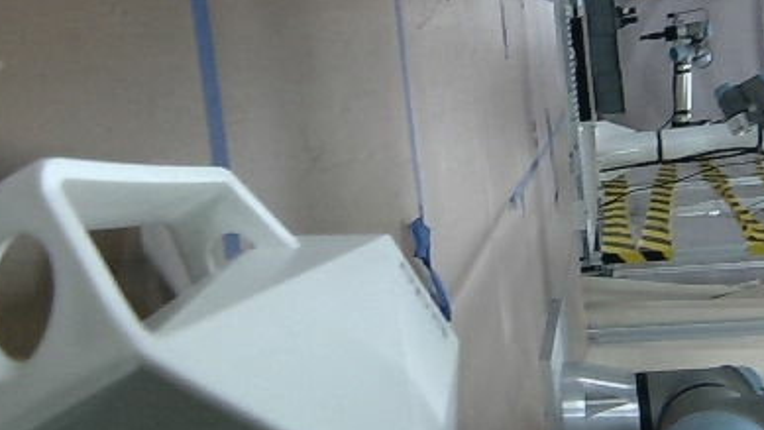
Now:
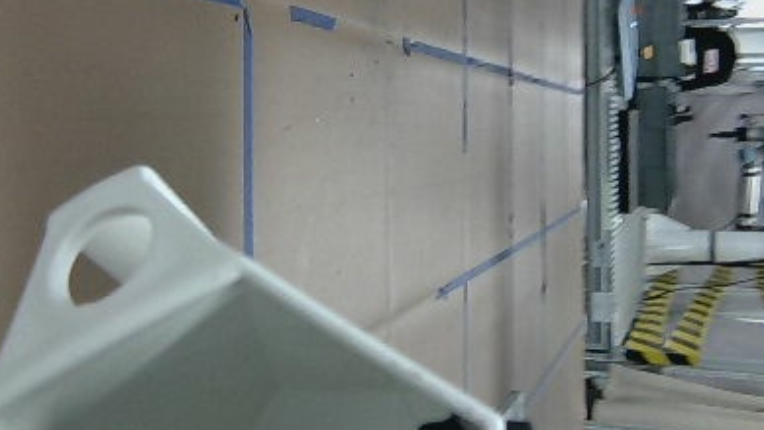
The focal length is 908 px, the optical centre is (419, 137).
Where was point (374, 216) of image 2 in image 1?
[471, 124]
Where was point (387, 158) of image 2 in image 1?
[471, 62]
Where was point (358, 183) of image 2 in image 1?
[460, 89]
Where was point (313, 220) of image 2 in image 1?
[443, 128]
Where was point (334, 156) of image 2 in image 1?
[445, 59]
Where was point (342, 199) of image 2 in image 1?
[454, 105]
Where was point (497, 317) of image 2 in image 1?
[538, 224]
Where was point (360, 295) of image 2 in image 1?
[473, 205]
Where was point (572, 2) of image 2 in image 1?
out of view
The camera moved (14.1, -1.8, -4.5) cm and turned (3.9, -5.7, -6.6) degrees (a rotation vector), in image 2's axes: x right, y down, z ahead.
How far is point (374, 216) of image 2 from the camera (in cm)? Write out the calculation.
Match in image 1: (471, 124)
Lens distortion: small
Corrected for the turn = (471, 124) rotated by (-3.9, 5.7, 6.6) degrees = (560, 197)
Disparity in x = 560 - 374 = 186 px
Pixels from centre = 560 - 419 = 141 px
Depth = (focal length * move right - pixels from centre * move ahead) / disparity = (908 * 14.1 - 141 * (-4.5)) / 186 = (12802.8 - (-634.5)) / 186 = 13437.3 / 186 = 72.2 cm
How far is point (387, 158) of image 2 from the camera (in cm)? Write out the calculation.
Match in image 1: (471, 62)
Lens distortion: small
Corrected for the turn = (471, 62) rotated by (-3.9, 5.7, 6.6) degrees = (567, 135)
Disparity in x = 567 - 387 = 180 px
Pixels from centre = 567 - 419 = 148 px
Depth = (focal length * move right - pixels from centre * move ahead) / disparity = (908 * 14.1 - 148 * (-4.5)) / 180 = (12802.8 - (-666)) / 180 = 13468.8 / 180 = 74.8 cm
